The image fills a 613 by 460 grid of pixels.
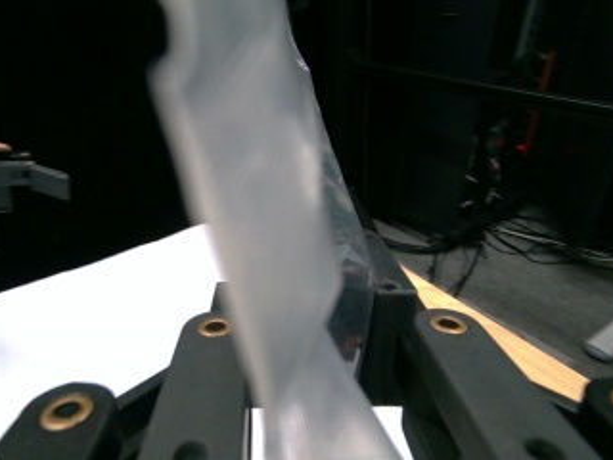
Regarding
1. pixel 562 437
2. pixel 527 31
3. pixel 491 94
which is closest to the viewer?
pixel 562 437

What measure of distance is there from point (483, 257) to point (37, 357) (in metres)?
1.66

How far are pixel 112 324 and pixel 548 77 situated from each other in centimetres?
186.1

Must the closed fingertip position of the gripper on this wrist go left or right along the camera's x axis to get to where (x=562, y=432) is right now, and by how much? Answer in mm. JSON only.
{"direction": "right", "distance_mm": 31}

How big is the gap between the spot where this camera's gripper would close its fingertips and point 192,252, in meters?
0.51

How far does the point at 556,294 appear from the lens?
5.121 feet

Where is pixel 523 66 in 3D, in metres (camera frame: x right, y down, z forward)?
(0.882, -0.669, 1.763)

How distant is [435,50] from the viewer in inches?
57.47

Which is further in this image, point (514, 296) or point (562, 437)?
point (514, 296)

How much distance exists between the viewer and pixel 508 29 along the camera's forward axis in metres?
1.72

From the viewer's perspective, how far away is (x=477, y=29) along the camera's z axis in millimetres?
1353

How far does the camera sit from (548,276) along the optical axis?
1646 millimetres

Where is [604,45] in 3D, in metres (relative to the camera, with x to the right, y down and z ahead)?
(0.970, -0.606, 1.436)

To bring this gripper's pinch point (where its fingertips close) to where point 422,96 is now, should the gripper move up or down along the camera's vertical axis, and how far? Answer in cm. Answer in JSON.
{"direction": "up", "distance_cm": 48.2}

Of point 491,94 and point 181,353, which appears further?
point 491,94

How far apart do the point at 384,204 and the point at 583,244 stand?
74.5cm

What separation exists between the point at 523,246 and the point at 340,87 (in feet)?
3.43

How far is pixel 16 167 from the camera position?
352mm

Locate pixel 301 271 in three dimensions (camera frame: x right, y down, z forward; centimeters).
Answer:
(-0.1, 0.8, 8.1)

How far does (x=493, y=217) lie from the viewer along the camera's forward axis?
1.86 m

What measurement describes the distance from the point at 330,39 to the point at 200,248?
1.01 meters

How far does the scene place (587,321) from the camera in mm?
1445

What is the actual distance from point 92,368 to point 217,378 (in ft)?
1.38

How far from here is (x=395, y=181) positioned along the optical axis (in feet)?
5.47

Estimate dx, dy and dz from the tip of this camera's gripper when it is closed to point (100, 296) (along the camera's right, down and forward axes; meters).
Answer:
(-0.259, 0.077, 0.391)

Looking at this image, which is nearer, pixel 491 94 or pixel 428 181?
pixel 491 94

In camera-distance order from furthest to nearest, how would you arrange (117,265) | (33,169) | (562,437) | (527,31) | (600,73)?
(527,31) > (600,73) > (117,265) > (33,169) > (562,437)
